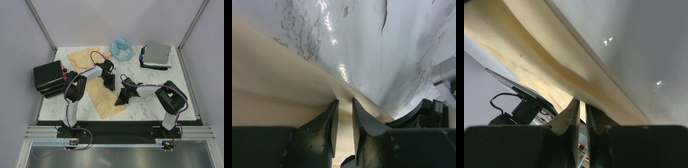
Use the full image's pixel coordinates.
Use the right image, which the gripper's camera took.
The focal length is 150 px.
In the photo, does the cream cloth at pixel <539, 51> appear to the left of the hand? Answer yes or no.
Yes
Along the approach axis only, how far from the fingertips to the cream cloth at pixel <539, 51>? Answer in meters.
Around 0.012 m forward.
